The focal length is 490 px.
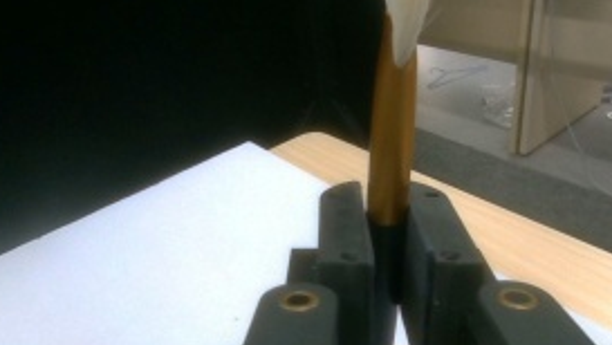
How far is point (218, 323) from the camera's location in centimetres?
35.0

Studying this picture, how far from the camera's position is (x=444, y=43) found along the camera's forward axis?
1.794 metres

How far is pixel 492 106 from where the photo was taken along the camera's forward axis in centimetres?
211.6

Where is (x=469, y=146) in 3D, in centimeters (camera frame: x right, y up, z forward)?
(63.3, 9.9, 185.4)

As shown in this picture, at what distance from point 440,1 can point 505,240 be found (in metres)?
1.517

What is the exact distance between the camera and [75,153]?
67.5cm

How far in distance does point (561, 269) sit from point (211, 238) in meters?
0.295

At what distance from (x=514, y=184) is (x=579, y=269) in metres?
1.334

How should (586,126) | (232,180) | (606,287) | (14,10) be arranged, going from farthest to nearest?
(586,126), (14,10), (232,180), (606,287)

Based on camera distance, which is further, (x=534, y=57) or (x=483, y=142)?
(x=483, y=142)

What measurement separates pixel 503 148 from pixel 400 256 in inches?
73.28

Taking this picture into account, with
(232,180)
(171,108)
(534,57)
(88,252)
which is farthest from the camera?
(534,57)

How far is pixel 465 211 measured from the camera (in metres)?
0.452

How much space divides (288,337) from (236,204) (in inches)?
16.68

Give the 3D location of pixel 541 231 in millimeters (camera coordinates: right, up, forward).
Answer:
(207, -52, 414)

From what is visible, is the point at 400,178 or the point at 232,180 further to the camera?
the point at 232,180

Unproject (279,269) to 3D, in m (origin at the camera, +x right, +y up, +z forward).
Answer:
(-0.021, -0.078, 0.389)

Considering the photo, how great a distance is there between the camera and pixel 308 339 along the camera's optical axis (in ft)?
0.198

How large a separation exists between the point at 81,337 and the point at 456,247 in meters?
0.353

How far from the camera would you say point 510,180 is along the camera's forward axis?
163.6 centimetres

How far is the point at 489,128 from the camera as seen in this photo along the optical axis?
194.9cm

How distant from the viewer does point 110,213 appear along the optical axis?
496 millimetres
